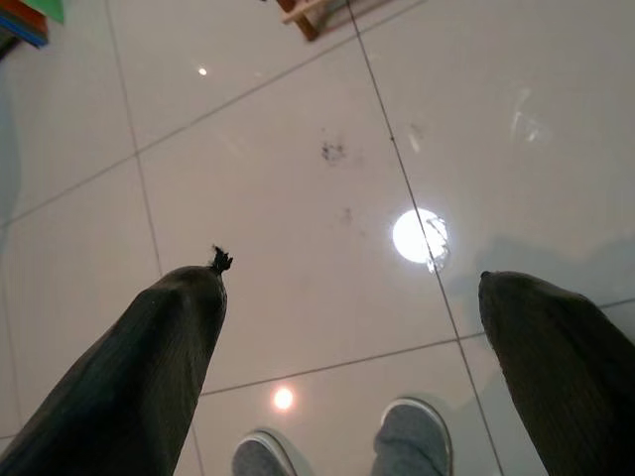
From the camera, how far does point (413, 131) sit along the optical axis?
27.47 inches

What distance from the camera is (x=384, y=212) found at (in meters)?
0.71

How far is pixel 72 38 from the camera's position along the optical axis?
105.2 centimetres

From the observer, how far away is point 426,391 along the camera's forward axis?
651mm

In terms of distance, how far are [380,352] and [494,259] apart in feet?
0.80

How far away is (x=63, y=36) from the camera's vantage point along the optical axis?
1068mm

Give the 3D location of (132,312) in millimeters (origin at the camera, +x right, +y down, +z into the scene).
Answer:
(-33, 13, 71)

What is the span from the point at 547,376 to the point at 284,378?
738 millimetres

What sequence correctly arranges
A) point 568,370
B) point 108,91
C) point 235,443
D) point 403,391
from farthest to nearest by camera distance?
point 108,91, point 235,443, point 403,391, point 568,370

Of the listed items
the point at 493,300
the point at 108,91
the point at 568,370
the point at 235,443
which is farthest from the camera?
the point at 108,91

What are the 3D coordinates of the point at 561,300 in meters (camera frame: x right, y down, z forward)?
(0.044, 0.011, 0.074)

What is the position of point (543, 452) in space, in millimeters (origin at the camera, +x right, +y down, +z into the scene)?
(43, 41, 78)

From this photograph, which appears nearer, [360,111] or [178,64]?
[360,111]

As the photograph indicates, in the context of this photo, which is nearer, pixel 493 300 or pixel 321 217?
pixel 493 300

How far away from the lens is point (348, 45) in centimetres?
74.3

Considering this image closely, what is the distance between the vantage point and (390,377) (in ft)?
2.22

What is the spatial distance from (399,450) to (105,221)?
2.659 feet

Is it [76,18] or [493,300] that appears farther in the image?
[76,18]

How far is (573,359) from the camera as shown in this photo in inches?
2.58

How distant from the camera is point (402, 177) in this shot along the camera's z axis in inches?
27.63

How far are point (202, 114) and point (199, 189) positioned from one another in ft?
0.54

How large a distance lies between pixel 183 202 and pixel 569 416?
2.918ft

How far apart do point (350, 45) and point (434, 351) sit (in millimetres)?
561
